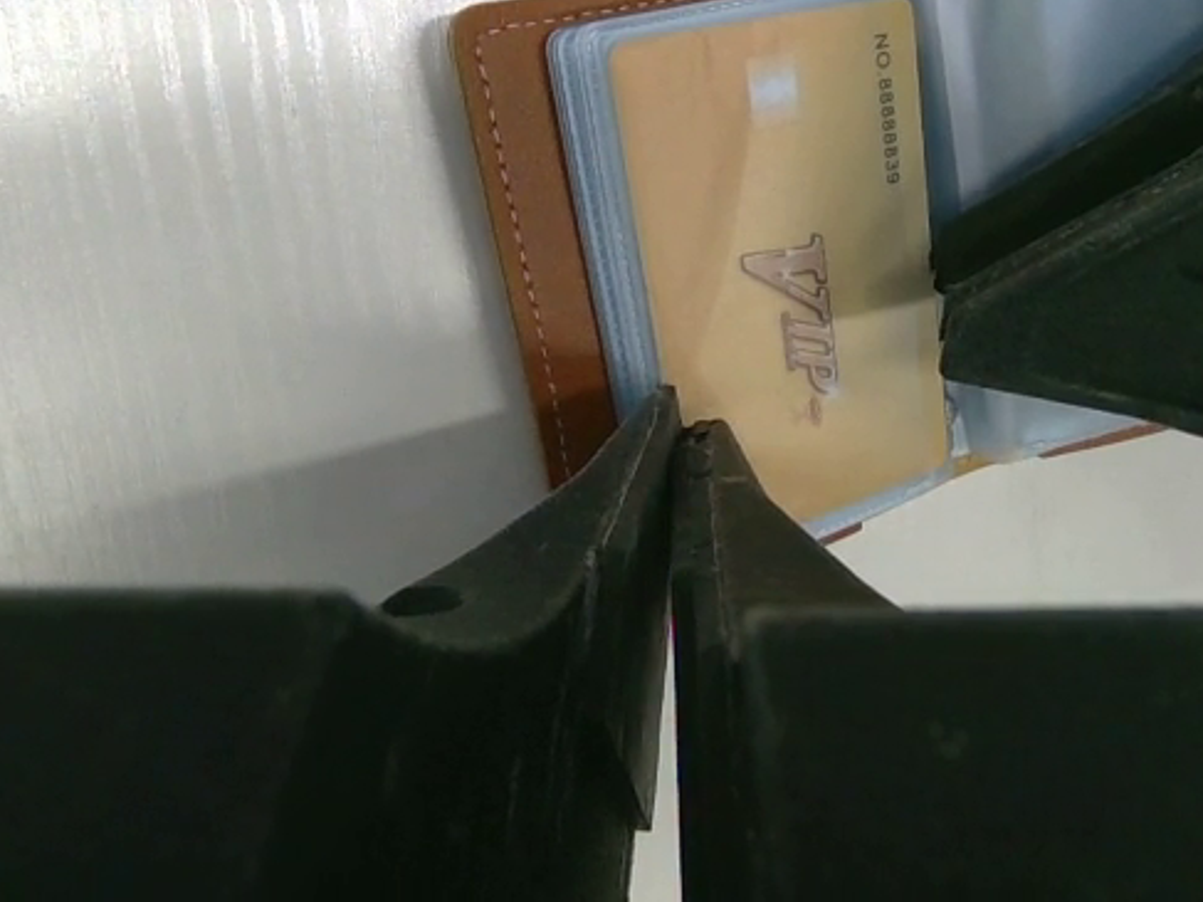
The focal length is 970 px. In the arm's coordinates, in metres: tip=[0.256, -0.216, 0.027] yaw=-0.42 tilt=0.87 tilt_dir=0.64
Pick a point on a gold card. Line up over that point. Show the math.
Gold card: at (774, 154)
Going straight down, the gripper lands at: (671, 442)
Gap right in the image: about 0.017 m
Gap up in the image: about 0.044 m
Image right, in the arm's axes = (cos(yaw), sin(yaw)) = (cos(-0.42), sin(-0.42)) = (0.913, -0.408)
Image up, in the arm's axes = (-sin(yaw), cos(yaw)) = (0.408, 0.913)
Move = gap right * image right + gap up * image up = 0.017 * (0.913, -0.408) + 0.044 * (0.408, 0.913) = (0.033, 0.033) m
Target = tip + move = (0.256, -0.216) + (0.033, 0.033) = (0.289, -0.183) m
Length of the move = sqrt(0.033^2 + 0.033^2) = 0.047 m
Lined up before moving (within 0.02 m)? 0.047 >= 0.02, so no
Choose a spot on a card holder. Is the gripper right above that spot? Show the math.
Card holder: at (500, 38)
Going straight down, the gripper lands at: (671, 442)
Gap right in the image: about -0.024 m
Gap up in the image: about 0.059 m
Image right, in the arm's axes = (cos(yaw), sin(yaw)) = (cos(-0.42), sin(-0.42)) = (0.913, -0.408)
Image up, in the arm's axes = (-sin(yaw), cos(yaw)) = (0.408, 0.913)
Move = gap right * image right + gap up * image up = -0.024 * (0.913, -0.408) + 0.059 * (0.408, 0.913) = (0.002, 0.064) m
Target = tip + move = (0.256, -0.216) + (0.002, 0.064) = (0.258, -0.152) m
Length of the move = sqrt(0.002^2 + 0.064^2) = 0.064 m
Lined up (within 0.02 m)? 0.064 >= 0.02, so no
